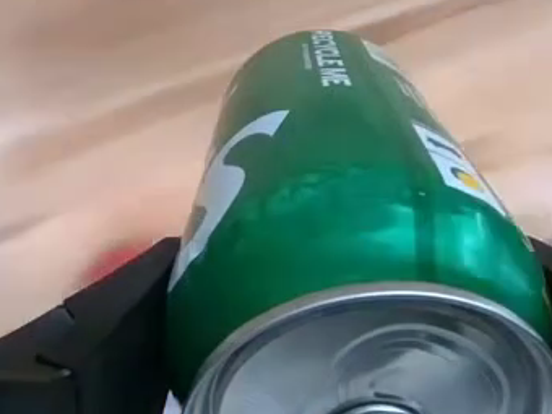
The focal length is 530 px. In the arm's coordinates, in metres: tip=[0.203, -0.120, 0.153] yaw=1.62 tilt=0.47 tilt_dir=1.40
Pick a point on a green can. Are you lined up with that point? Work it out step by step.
Green can: pixel (357, 315)
Going straight down, the gripper lands at: (347, 263)
Error right in the picture ~ -0.018 m
Error up in the picture ~ 0.018 m (measured parallel to the ground, though from here the point appears below the landing spot)
Picture right, in the arm's axes = (cos(yaw), sin(yaw)) = (cos(1.62), sin(1.62)) = (-0.049, 0.999)
Picture up, in the arm's axes = (-sin(yaw), cos(yaw)) = (-0.999, -0.049)
Move = error right * picture right + error up * picture up = -0.018 * (-0.049, 0.999) + 0.018 * (-0.999, -0.049) = (-0.017, -0.019) m
Target = tip + move = (0.203, -0.120) + (-0.017, -0.019) = (0.186, -0.139) m
Length of the move = sqrt((-0.017)**2 + (-0.019)**2) = 0.025 m
Lined up (within 0.02 m)? 0.025 >= 0.02, so no
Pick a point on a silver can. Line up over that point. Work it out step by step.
Silver can: pixel (380, 370)
Going straight down, the gripper lands at: (347, 263)
Error right in the picture ~ -0.015 m (measured parallel to the ground, though from here the point appears right of the landing spot)
Error up in the picture ~ 0.007 m (measured parallel to the ground, though from here the point appears below the landing spot)
Picture right, in the arm's axes = (cos(yaw), sin(yaw)) = (cos(1.62), sin(1.62)) = (-0.049, 0.999)
Picture up, in the arm's axes = (-sin(yaw), cos(yaw)) = (-0.999, -0.049)
Move = error right * picture right + error up * picture up = -0.015 * (-0.049, 0.999) + 0.007 * (-0.999, -0.049) = (-0.006, -0.015) m
Target = tip + move = (0.203, -0.120) + (-0.006, -0.015) = (0.197, -0.135) m
Length of the move = sqrt((-0.006)**2 + (-0.015)**2) = 0.016 m
Already lined up (within 0.02 m)? 0.016 < 0.02, so yes
